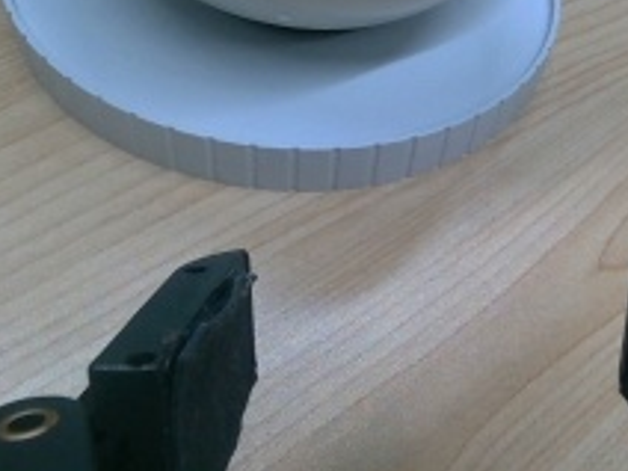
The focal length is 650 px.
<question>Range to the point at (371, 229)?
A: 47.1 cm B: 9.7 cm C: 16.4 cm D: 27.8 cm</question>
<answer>C: 16.4 cm</answer>
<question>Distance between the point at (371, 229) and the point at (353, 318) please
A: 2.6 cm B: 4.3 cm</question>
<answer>A: 2.6 cm</answer>
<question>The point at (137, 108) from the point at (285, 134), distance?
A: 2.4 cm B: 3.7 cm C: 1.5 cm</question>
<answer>B: 3.7 cm</answer>
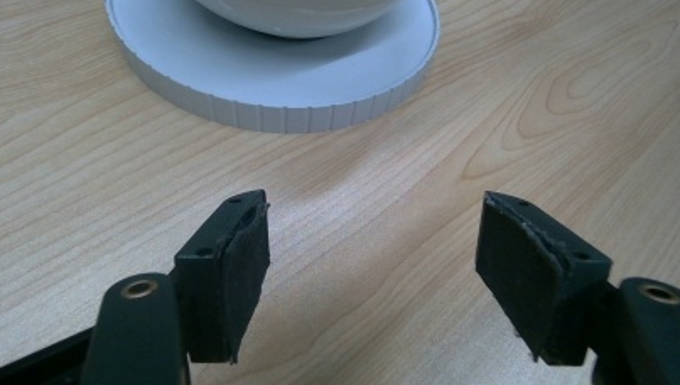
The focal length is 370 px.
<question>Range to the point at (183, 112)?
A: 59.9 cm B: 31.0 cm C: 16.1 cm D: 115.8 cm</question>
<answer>C: 16.1 cm</answer>
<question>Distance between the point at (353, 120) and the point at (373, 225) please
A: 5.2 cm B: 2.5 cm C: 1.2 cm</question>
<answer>A: 5.2 cm</answer>
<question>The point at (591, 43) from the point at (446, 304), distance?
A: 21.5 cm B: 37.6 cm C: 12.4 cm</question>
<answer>A: 21.5 cm</answer>
